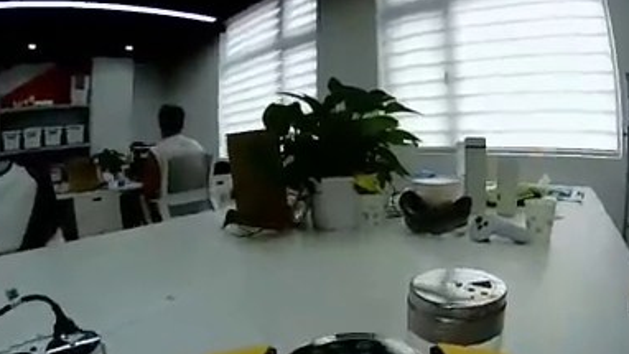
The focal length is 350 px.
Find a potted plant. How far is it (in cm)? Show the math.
Location: (340, 139)
Edges: (285, 174), (402, 128)
Size in pixels = √((402 − 285)² + (174 − 128)²) = 126 px
Physical size ≈ 29.5 cm
Distance = focal length × physical size / size in pixels = 350 × 29.5 / 126 = 81.9 cm
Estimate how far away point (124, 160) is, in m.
2.539
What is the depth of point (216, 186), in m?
2.718
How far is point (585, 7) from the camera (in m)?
1.596
